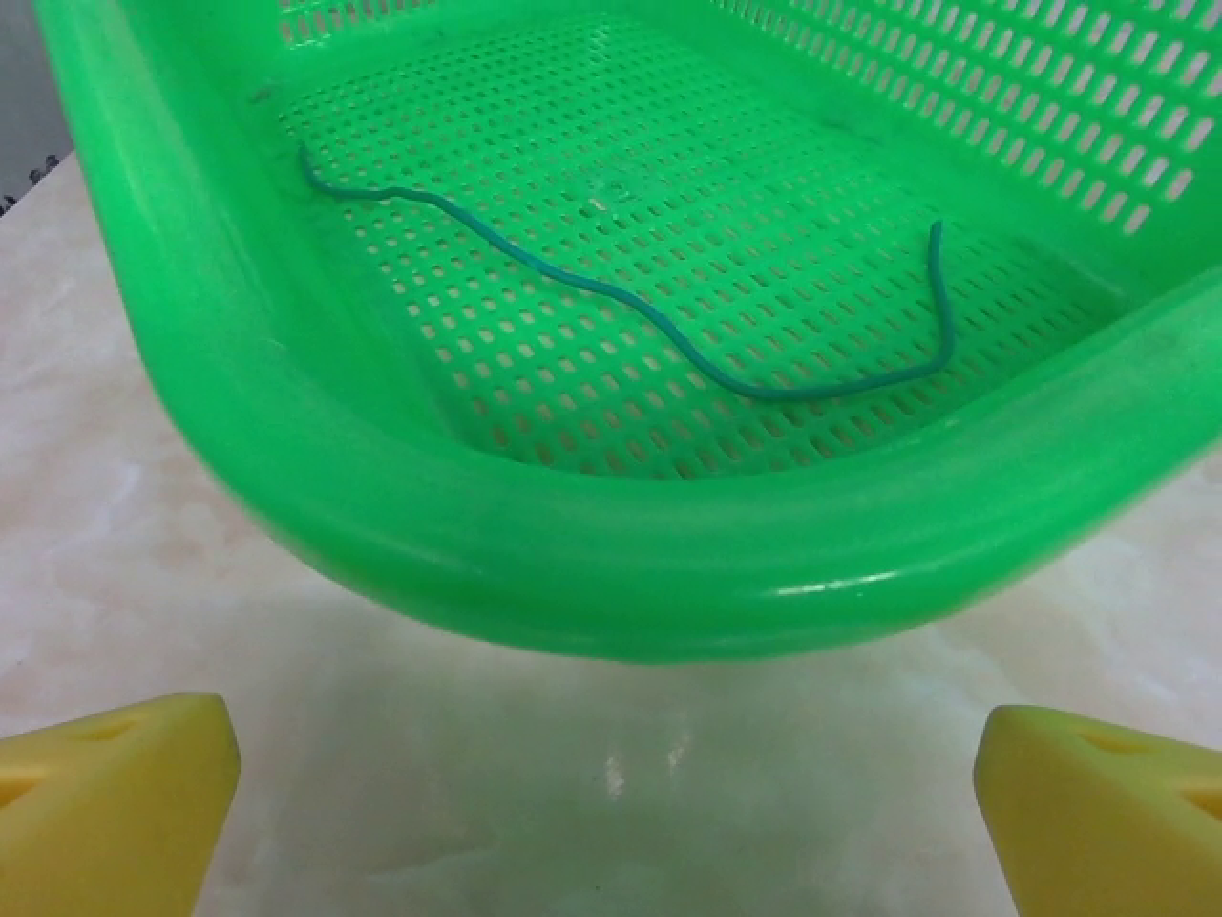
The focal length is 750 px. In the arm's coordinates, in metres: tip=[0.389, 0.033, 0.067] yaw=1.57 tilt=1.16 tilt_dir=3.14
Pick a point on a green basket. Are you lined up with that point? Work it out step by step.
Green basket: pixel (575, 554)
Going straight down, the gripper lands at: (604, 739)
Offset right in the image ≈ -0.003 m
Offset up in the image ≈ 0.001 m
Image right, in the arm's axes = (cos(yaw), sin(yaw)) = (cos(1.57), sin(1.57)) = (0.001, 1.000)
Image up, in the arm's axes = (-sin(yaw), cos(yaw)) = (-1.000, 0.001)
Move = offset right × image right + offset up × image up = -0.003 × (0.001, 1.000) + 0.001 × (-1.000, 0.001) = (-0.001, -0.003) m
Target = tip + move = (0.389, 0.033) + (-0.001, -0.003) = (0.388, 0.030) m
Length of the move = √((-0.001)² + (-0.003)²) = 0.003 m
Lined up (within 0.02 m)? 0.003 < 0.02, so yes
